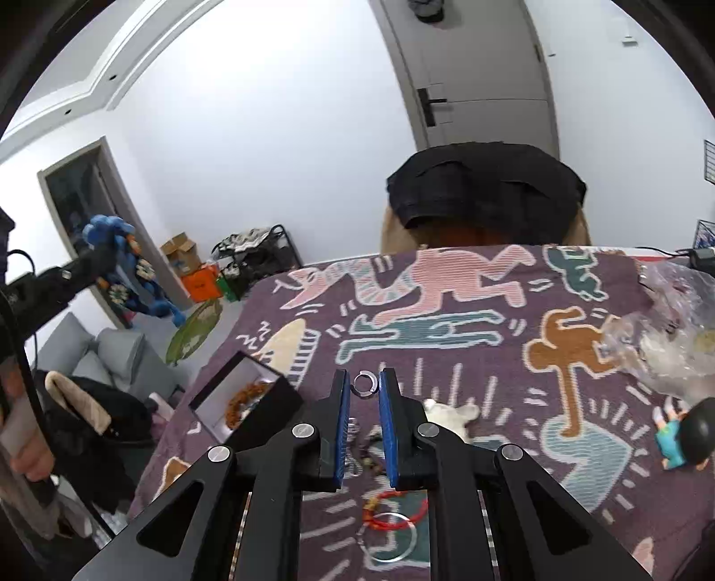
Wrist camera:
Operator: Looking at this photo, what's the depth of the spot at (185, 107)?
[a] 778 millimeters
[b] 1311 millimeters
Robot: b
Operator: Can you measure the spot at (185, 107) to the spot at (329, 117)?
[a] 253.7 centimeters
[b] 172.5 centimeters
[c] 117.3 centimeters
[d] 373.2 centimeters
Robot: c
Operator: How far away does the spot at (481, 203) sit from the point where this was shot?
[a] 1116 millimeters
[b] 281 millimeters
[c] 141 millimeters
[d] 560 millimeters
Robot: d
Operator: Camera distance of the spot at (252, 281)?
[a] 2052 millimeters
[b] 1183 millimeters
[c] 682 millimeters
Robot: a
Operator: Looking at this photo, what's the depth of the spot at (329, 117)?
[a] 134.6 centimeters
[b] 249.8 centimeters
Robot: a
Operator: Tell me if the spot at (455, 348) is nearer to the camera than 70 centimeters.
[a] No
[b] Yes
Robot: b
